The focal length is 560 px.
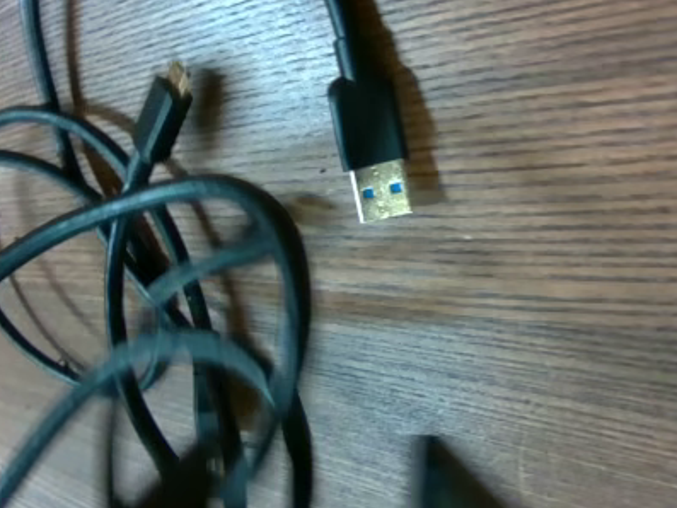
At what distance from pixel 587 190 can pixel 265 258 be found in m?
0.089

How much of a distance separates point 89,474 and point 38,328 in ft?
0.296

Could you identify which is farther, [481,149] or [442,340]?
[442,340]

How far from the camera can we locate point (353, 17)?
123 mm

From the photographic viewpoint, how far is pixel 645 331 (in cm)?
11.6

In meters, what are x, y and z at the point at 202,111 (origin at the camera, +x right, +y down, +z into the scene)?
(-0.039, -0.041, 0.157)

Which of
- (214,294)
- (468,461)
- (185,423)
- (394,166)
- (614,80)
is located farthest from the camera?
(185,423)

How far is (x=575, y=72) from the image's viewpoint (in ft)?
0.346

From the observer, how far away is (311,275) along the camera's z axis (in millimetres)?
157

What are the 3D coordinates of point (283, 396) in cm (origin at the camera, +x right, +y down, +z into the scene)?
(-1.7, 4.5, 17.6)

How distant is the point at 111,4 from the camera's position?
0.160 metres

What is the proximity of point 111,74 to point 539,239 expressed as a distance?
13.5 cm

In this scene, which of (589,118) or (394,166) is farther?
(394,166)

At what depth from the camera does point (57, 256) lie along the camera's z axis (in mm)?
226

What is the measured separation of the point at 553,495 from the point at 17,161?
21.2 cm

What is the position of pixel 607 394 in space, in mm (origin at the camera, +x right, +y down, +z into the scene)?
(60, 32, 125)

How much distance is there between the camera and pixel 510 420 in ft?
0.462

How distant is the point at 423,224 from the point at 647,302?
1.96 inches

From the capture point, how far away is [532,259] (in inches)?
4.84

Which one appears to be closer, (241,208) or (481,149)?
(481,149)

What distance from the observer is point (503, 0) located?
0.107m

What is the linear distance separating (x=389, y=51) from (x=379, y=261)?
2.02 inches

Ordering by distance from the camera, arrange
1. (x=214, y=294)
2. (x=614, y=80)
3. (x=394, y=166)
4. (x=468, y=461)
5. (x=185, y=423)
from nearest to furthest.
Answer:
(x=614, y=80) → (x=394, y=166) → (x=468, y=461) → (x=214, y=294) → (x=185, y=423)
